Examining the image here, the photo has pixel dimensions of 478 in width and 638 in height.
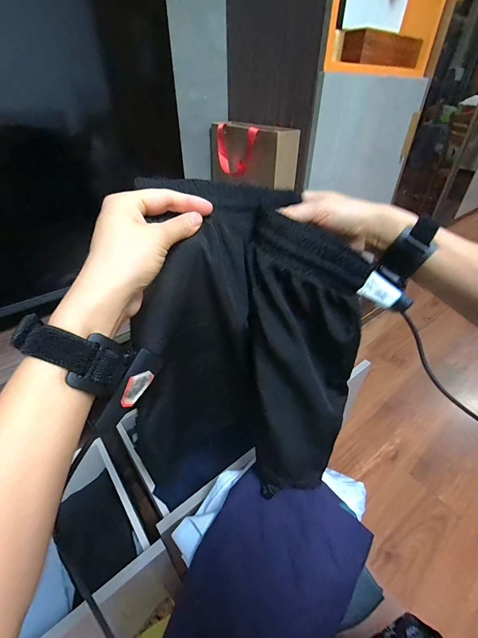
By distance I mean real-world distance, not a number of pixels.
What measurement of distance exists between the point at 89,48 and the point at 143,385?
1.36m

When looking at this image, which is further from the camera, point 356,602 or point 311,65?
point 311,65

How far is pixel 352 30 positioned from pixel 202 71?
1.324 ft

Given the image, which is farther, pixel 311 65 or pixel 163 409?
pixel 311 65

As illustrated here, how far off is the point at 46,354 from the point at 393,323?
1.80m

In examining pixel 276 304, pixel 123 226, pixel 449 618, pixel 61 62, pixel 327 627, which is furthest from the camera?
pixel 61 62

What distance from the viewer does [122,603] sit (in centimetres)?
66.6

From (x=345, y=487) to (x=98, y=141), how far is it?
147.4cm

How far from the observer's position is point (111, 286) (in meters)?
0.19

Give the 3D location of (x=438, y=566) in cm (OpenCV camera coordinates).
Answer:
(52.9, 65.6, 78.3)

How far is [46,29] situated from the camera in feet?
3.24

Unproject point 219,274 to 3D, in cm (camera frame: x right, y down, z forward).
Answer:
(-1.8, -4.3, 28.3)

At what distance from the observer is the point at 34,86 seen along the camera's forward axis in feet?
3.58

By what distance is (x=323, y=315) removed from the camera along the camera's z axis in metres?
0.31

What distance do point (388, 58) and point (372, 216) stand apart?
0.83m

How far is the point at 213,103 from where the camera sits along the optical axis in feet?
2.92

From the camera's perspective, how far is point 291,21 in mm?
653

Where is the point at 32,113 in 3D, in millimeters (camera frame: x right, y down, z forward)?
(-804, -801, 1149)

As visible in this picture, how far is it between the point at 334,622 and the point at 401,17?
137.1 centimetres

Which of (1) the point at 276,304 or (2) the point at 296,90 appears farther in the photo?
(2) the point at 296,90

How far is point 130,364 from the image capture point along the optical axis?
22.8 centimetres

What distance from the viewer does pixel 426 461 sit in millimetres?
1053

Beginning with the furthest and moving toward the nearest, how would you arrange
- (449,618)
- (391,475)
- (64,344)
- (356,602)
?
1. (391,475)
2. (449,618)
3. (356,602)
4. (64,344)
